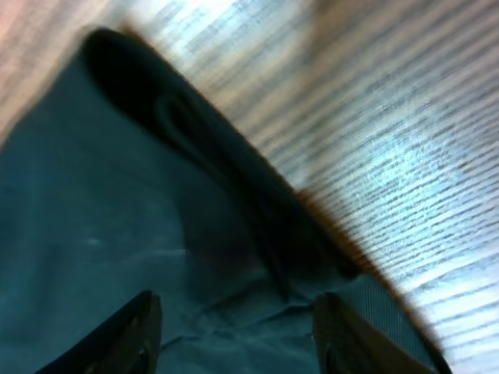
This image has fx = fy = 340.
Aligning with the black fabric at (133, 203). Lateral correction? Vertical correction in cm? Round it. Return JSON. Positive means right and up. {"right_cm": -4, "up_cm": 1}
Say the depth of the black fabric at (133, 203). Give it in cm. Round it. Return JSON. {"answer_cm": 12}
